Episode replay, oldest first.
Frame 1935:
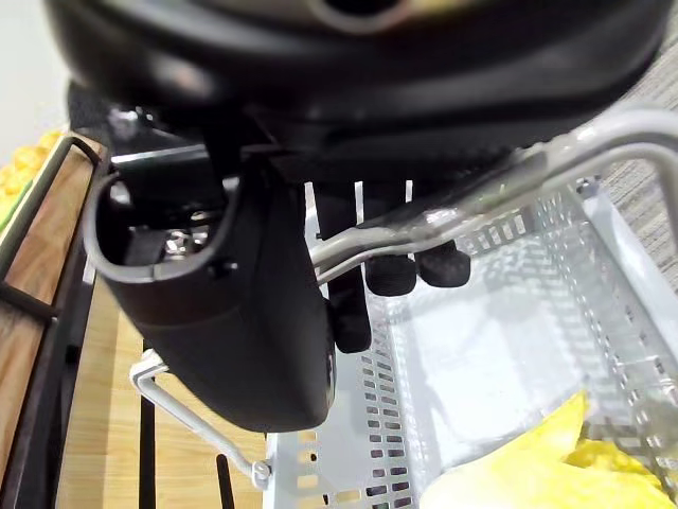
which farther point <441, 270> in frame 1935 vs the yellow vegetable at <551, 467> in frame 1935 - The yellow vegetable at <551, 467> in frame 1935.
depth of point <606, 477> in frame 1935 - 20.5 centimetres.
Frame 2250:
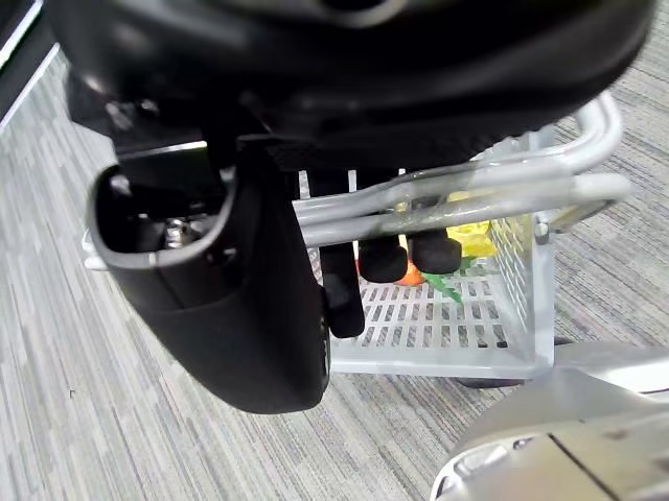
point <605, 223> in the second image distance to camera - 52.5 centimetres.
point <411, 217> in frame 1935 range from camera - 7.7 centimetres.
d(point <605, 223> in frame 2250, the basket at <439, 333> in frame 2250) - 43.5 centimetres.
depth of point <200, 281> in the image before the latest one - 5.1 centimetres.
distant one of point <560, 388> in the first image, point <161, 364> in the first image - Point <560, 388> in the first image.
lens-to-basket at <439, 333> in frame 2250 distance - 29.5 centimetres.
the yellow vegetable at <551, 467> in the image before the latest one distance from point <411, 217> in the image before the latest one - 26.1 centimetres.
